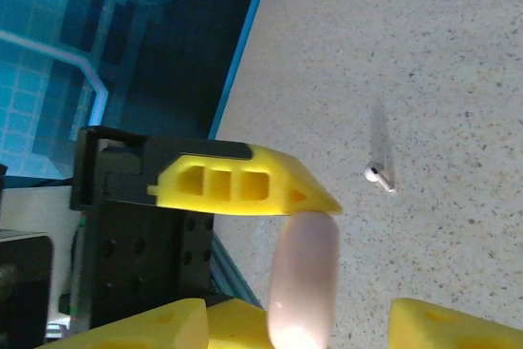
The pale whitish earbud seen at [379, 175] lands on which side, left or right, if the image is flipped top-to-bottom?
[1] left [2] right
[2]
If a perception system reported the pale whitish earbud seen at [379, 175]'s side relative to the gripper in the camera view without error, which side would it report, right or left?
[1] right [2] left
[1]
